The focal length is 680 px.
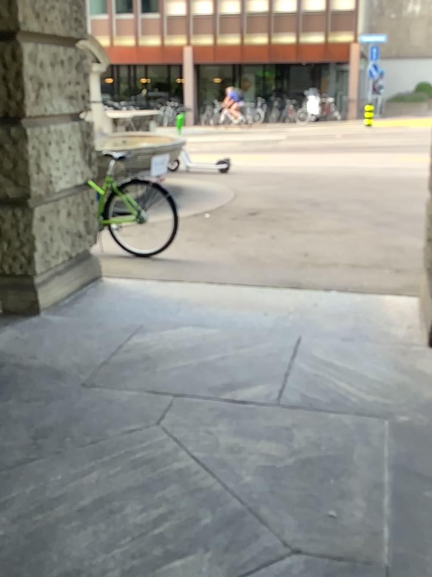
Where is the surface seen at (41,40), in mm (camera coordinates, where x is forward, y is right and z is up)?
(4229, -1112, 1578)

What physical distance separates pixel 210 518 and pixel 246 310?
227 cm

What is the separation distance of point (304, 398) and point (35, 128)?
2.48 m

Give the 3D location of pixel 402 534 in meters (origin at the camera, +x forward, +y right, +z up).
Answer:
(2.32, 0.62, -0.81)

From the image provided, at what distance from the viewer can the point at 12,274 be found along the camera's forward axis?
4.55 meters

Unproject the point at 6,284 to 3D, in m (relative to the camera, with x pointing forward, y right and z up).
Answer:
(4.52, -1.39, 0.03)

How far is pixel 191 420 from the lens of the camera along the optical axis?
3.09 meters

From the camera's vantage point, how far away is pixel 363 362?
3690 millimetres

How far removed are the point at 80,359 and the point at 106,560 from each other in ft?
5.44

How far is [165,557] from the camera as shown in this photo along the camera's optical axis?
2.22m

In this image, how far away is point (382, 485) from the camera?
2580 millimetres

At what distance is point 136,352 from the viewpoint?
12.6 feet

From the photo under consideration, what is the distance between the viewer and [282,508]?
96.8 inches

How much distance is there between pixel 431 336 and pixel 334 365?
673 millimetres

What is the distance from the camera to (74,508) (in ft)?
8.08

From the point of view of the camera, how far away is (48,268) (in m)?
4.62

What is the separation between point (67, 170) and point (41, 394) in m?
1.96
